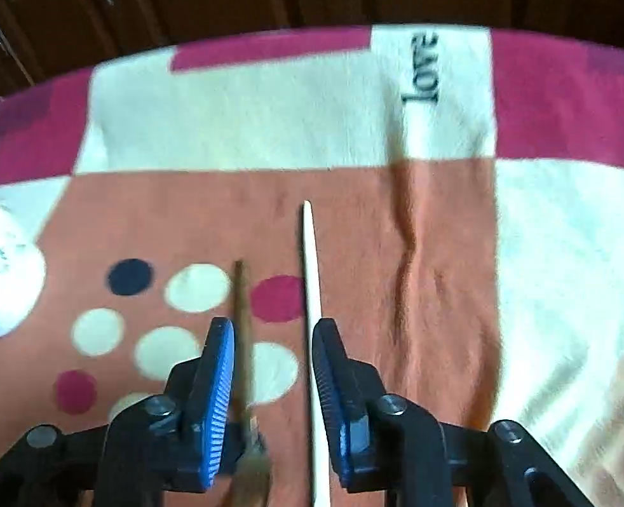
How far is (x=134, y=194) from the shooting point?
10.70 inches

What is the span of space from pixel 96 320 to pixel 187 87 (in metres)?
0.187

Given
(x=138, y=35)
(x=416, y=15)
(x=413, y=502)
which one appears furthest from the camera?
(x=138, y=35)

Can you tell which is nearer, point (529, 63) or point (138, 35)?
point (529, 63)

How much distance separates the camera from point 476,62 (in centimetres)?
22.3

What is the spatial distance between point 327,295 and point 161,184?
6.06 inches

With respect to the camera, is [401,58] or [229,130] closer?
[401,58]

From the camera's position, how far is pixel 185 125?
0.277 m

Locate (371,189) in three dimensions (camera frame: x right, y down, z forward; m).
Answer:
(0.036, -0.038, 0.231)

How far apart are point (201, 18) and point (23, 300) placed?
62.0 cm

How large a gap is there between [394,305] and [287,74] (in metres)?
0.175

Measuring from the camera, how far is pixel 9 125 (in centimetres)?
34.4

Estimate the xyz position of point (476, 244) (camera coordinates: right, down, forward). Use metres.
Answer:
(0.091, -0.004, 0.203)

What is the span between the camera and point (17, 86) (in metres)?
0.789

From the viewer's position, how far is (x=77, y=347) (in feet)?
0.683

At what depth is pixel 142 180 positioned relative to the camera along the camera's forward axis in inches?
10.90

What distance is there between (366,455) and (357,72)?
236 mm

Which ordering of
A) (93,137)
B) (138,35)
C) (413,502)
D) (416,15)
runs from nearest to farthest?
(413,502)
(93,137)
(416,15)
(138,35)

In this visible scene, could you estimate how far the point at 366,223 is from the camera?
8.72 inches

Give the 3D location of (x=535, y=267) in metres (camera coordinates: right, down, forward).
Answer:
(0.123, 0.009, 0.189)

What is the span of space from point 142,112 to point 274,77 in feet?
0.389

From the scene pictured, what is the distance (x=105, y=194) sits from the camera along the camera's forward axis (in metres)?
0.280

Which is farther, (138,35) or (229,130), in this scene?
(138,35)
